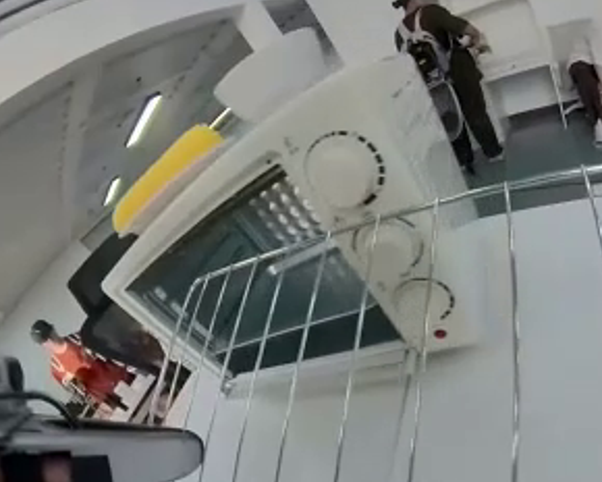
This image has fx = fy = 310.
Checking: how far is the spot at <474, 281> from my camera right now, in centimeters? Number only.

26.8

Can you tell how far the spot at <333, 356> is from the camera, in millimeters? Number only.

370

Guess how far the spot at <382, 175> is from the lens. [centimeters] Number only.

20.3

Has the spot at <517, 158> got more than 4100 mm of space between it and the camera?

Nope

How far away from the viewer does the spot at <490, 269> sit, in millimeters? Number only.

356

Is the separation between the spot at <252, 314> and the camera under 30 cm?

Nope

